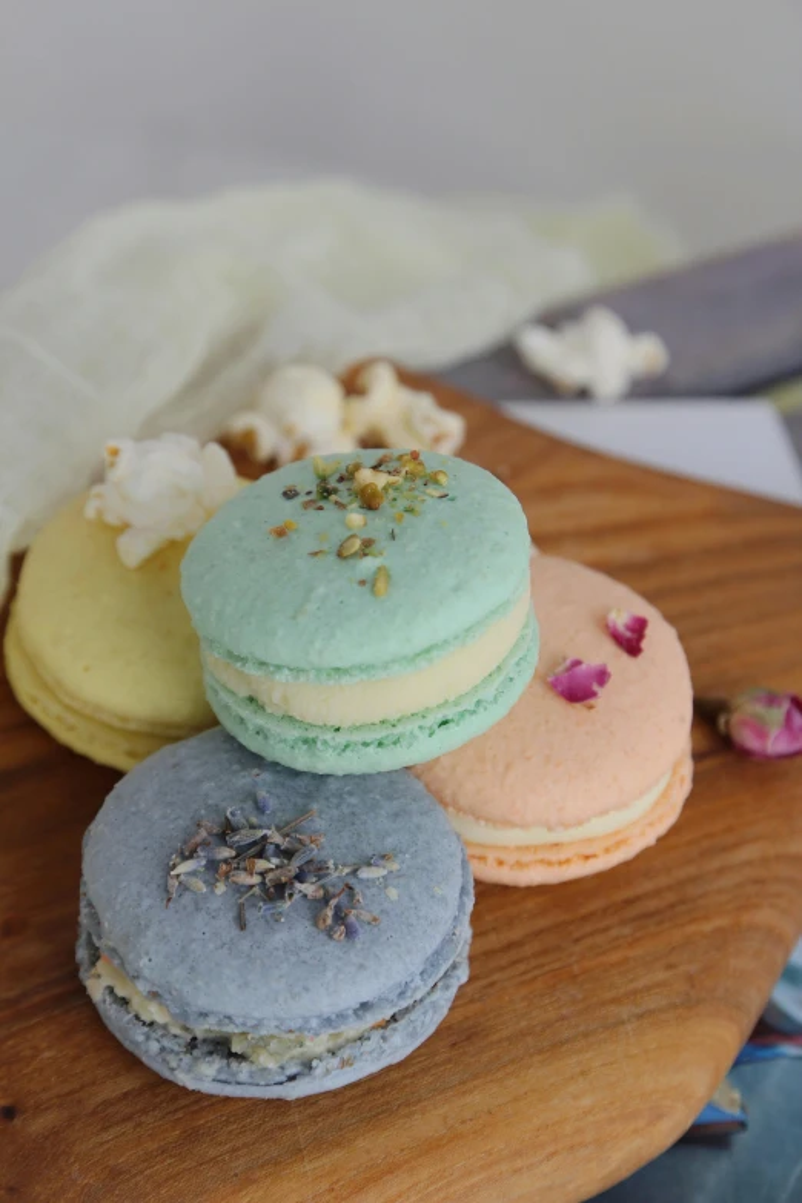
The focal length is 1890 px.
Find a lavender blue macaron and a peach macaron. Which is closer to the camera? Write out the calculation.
Lavender blue macaron: at (271, 919), depth ≈ 21.8 cm
Peach macaron: at (576, 739), depth ≈ 24.7 cm
Comparison: 21.8 < 24.7
Answer: lavender blue macaron
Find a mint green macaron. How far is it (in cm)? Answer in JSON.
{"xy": [363, 610], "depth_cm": 22.0}
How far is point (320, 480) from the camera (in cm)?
24.2
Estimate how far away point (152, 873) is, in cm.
22.4
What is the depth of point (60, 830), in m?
0.26
